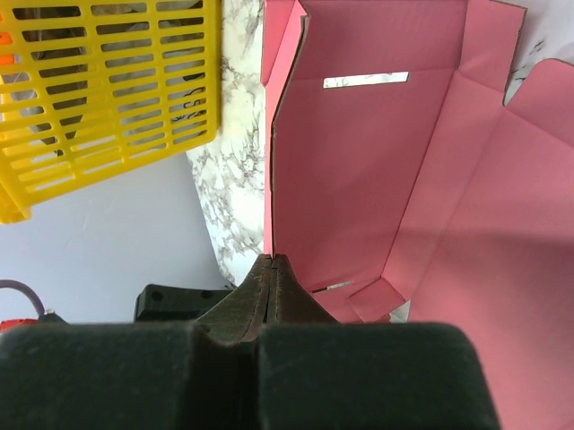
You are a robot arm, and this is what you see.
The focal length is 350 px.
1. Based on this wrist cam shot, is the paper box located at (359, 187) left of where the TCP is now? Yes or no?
no
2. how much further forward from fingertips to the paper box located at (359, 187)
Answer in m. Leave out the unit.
0.030
